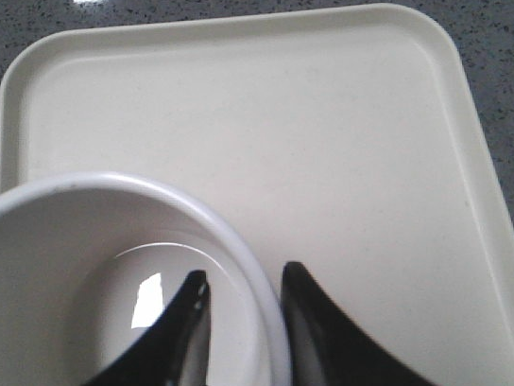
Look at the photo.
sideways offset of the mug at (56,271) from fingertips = left by 6.5 cm
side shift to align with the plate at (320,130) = right by 3.5 cm
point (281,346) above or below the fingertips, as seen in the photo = below
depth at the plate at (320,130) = 22.8 cm
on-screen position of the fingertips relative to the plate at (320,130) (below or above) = below
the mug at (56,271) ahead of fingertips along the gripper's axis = 3.6 cm
